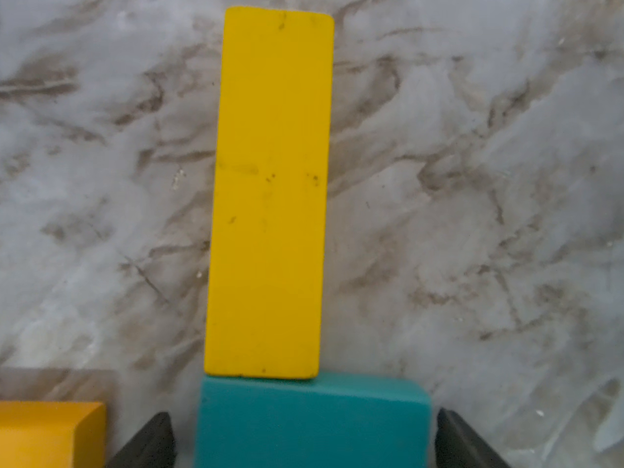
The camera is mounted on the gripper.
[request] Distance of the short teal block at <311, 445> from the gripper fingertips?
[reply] 10 millimeters
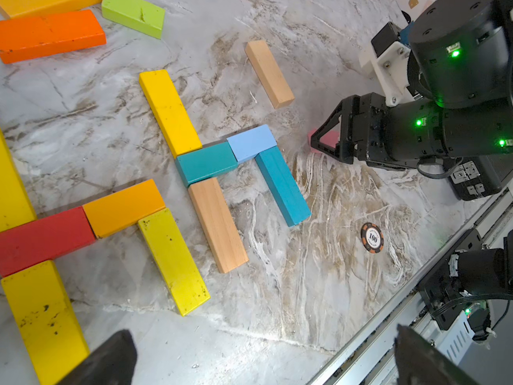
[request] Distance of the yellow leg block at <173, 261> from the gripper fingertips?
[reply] 164 millimeters
